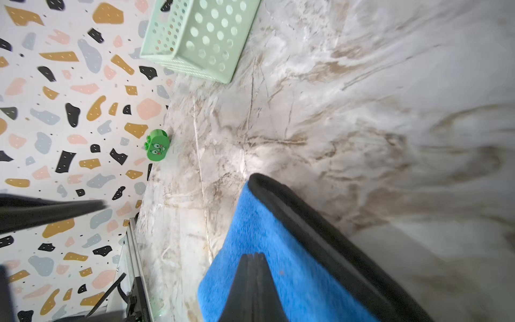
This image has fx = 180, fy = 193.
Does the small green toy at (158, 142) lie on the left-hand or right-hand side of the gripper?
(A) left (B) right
(A) left
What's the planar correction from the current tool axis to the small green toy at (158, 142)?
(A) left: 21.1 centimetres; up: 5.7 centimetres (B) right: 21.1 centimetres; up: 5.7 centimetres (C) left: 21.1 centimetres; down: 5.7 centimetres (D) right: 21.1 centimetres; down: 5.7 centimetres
(C) left: 21.1 centimetres; down: 5.7 centimetres
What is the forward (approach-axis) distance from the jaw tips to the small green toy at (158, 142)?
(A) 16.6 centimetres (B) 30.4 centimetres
(B) 30.4 centimetres
